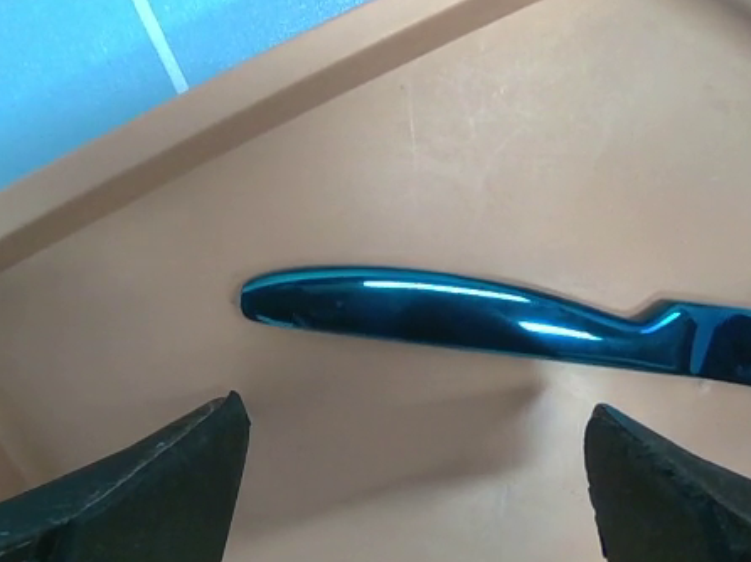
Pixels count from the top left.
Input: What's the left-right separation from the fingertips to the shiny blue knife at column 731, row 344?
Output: Maybe 8.1 centimeters right.
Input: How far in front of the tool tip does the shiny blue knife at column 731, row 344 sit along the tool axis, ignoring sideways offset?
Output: It's 2.4 centimeters.
